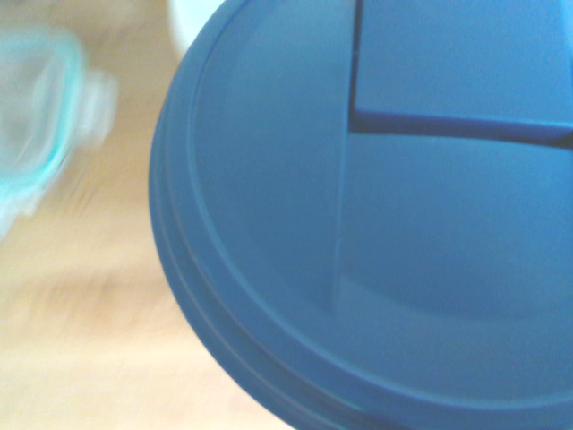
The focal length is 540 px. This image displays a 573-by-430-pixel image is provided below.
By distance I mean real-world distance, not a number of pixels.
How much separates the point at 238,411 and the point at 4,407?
0.550 ft

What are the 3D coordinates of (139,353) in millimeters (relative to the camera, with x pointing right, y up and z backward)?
(-106, -99, -394)

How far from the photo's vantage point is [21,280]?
16.66 inches

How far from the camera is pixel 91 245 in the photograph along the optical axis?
1.409ft

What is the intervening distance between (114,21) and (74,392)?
1.081 ft

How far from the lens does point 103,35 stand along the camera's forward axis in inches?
19.82

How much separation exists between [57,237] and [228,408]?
192 mm

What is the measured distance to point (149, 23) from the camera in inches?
19.82

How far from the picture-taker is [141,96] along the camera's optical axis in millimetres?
476

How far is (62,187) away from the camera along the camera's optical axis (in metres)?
0.450

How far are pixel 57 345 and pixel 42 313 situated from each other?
0.028m

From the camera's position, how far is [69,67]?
1.557 ft

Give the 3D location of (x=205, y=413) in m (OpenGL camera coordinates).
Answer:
(-0.055, -0.135, -0.375)

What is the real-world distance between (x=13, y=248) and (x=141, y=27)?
0.744ft

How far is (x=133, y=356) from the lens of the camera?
39.4 centimetres

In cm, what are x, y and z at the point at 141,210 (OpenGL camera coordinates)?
(-11.7, 0.5, -43.7)

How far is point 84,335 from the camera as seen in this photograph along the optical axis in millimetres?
403

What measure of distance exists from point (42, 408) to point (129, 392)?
62mm
